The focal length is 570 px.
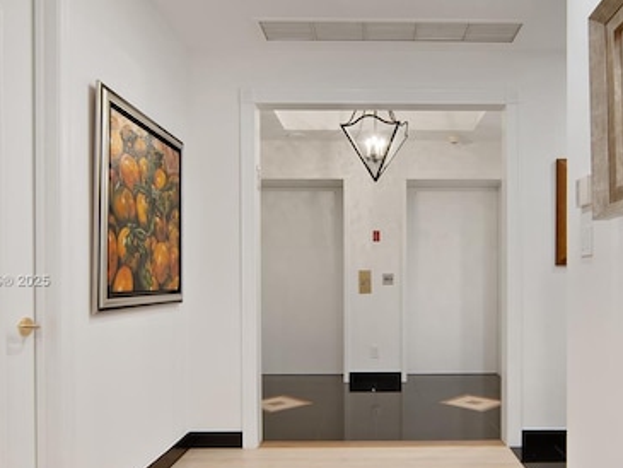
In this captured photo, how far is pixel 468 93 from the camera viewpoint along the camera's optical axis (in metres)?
3.72

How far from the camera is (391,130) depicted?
17.4 ft

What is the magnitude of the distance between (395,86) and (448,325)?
11.1 ft

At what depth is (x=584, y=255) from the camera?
87.6 inches

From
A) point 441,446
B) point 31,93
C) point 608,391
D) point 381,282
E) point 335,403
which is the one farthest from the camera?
point 381,282

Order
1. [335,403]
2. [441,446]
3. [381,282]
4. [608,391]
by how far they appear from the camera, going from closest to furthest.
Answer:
[608,391] < [441,446] < [335,403] < [381,282]

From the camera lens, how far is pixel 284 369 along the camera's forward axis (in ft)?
21.4

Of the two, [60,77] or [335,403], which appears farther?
[335,403]

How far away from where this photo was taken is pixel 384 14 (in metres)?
3.29

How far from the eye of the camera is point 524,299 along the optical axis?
3565 millimetres

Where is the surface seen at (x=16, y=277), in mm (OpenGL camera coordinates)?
(-1050, -165, -2175)

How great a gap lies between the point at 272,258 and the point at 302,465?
11.4 ft

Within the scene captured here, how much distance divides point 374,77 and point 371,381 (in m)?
3.37

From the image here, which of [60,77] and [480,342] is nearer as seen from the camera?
[60,77]

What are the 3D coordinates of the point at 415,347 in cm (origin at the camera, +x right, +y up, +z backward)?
(120, -130, -633)

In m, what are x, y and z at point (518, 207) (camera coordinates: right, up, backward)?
(1.36, 0.17, -3.62)

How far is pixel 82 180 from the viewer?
8.30 ft

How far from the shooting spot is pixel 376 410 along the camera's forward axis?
4628mm

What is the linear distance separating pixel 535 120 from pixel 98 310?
2848 millimetres

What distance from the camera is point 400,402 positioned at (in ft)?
16.2

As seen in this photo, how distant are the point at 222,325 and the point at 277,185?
2.94 metres

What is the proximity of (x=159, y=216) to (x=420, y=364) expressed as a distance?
400 cm
